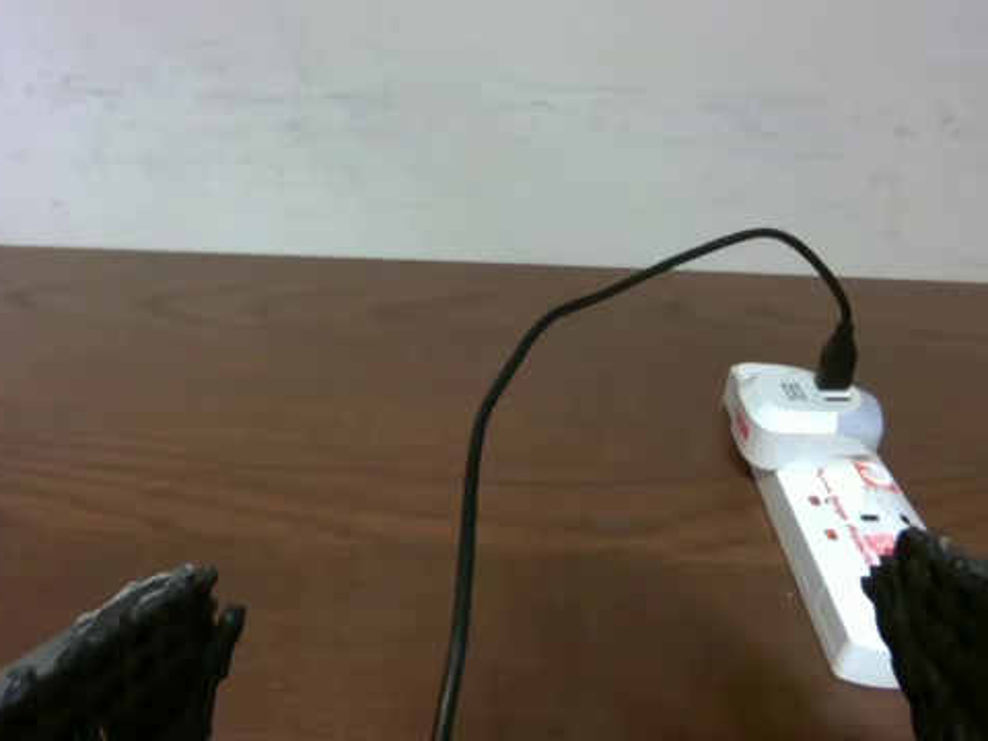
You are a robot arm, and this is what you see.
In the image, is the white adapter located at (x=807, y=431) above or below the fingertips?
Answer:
The white adapter located at (x=807, y=431) appears above the fingertips in the image.
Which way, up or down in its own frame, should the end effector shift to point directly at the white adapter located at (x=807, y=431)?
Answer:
Shift down.
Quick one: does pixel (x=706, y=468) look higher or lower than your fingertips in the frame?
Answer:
Pixel (x=706, y=468) is higher in the frame.
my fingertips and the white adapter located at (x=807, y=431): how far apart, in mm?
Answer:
It's 272 mm.
